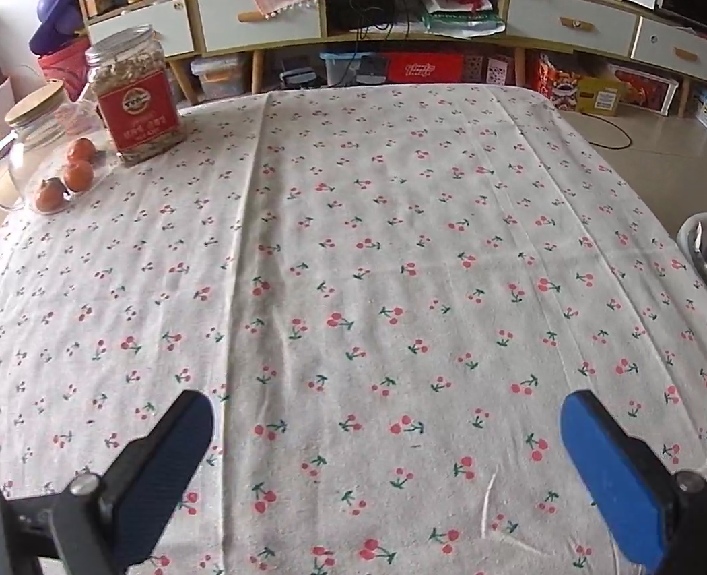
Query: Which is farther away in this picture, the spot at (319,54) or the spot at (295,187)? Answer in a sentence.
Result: The farther one is the spot at (319,54).
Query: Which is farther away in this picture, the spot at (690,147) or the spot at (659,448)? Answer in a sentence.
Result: The farther one is the spot at (690,147).
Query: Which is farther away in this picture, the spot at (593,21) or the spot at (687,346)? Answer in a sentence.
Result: The farther one is the spot at (593,21).
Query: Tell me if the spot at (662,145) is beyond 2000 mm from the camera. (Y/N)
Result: N
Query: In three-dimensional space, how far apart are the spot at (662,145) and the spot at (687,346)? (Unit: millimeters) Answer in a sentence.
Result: My estimate is 1211 mm.
